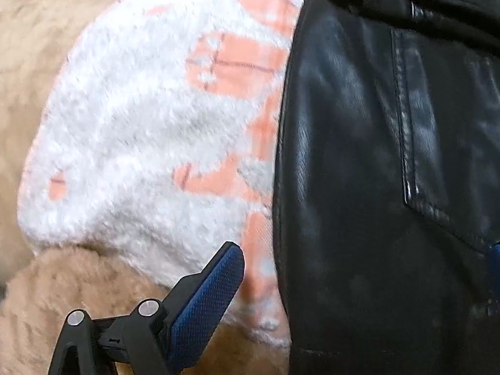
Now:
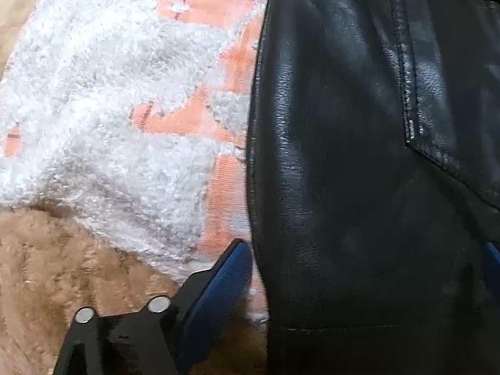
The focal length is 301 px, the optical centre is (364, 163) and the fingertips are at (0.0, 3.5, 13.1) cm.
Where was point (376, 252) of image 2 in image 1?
[378, 293]
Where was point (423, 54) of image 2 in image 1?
[419, 121]
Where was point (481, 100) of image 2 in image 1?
[471, 157]
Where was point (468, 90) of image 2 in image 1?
[460, 149]
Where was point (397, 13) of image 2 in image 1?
[398, 81]
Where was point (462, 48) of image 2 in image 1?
[456, 110]
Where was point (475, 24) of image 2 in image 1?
[469, 82]
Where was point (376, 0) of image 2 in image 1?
[379, 69]
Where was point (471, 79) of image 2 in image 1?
[463, 138]
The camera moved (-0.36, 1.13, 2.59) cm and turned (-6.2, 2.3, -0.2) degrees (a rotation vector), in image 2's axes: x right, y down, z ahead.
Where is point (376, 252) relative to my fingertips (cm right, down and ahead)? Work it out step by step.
Same point in image 1: (378, 293)
Lens distortion: small
Corrected for the turn = (378, 293) rotated by (6.2, -2.3, 0.2) degrees = (365, 256)
Parallax in x = 365 − 376 = -11 px
Pixels from centre = 365 − 364 = 1 px
Depth = (focal length × move right − pixels from centre × move ahead) ÷ parallax = (301 × (-0.36) − 1 × 2.59) ÷ (-11) = (-108.36 − 2.59) ÷ (-11) = -110.95 ÷ (-11) = 10.1 cm
Right of the camera = (x − centre x) × depth ÷ focal length = (376 − 364) × 10.1 ÷ 301 = 0.4 cm
Down from the camera = (y − centre y) × depth ÷ focal length = (252 − 163) × 10.1 ÷ 301 = 3.0 cm
Offset = (right, down, depth) − fingertips = (0.4, 3.0, 10.1) − (0.0, 3.5, 13.1) = (0.4, -0.5, -3.0) cm
Is that point where the fingertips would close? maybe
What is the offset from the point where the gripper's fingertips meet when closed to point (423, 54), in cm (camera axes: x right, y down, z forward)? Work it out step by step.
Same point in image 1: (419, 121)
Lens distortion: too large to triangulate
Depth ≈ 13.8 cm
Right of the camera ≈ 2.9 cm
Down from the camera ≈ -5.3 cm
Offset = (right, down, depth) − fingertips = (2.9, -5.3, 13.8) − (0.0, 3.5, 13.1) = (2.9, -8.8, 0.7) cm
Is that point where the fingertips would close? no
